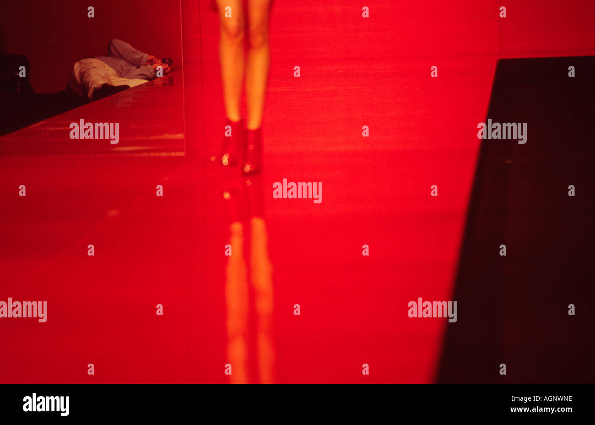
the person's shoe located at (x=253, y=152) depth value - 3.94 metres.
